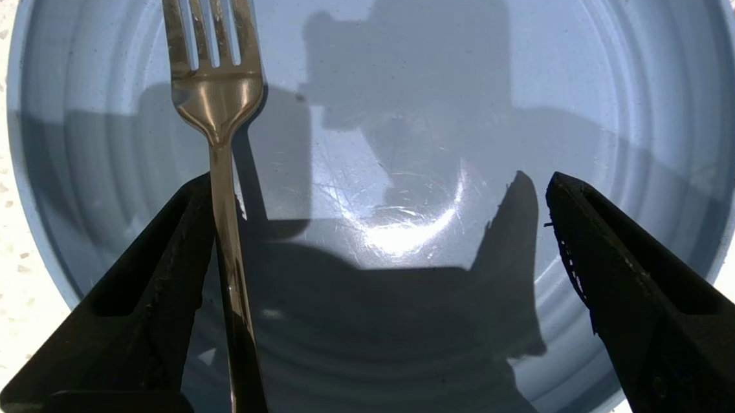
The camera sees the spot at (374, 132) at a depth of 5.4 in.
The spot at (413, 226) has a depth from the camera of 5.3 in.
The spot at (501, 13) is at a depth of 5.6 in.
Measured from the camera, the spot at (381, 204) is 5.3 in away.
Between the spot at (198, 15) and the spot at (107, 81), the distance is 1.3 in.
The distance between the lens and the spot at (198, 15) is 4.9 in.
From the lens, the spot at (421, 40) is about 5.5 in away.
